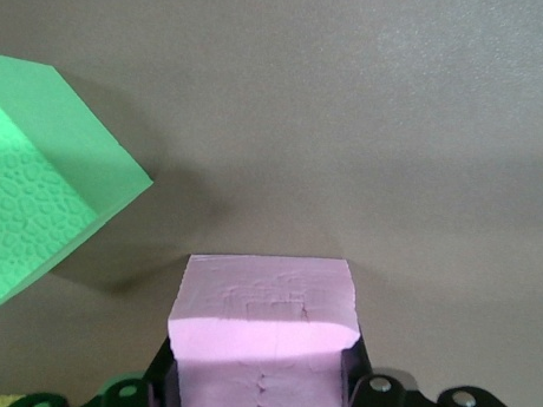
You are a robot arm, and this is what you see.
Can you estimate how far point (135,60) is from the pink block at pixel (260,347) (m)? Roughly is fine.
0.12
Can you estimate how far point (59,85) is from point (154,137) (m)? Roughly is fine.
0.04
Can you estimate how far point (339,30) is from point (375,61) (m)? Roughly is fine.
0.02
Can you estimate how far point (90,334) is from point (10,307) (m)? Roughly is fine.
0.03
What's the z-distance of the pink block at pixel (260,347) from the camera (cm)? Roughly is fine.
13
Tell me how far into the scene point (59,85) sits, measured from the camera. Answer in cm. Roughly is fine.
17
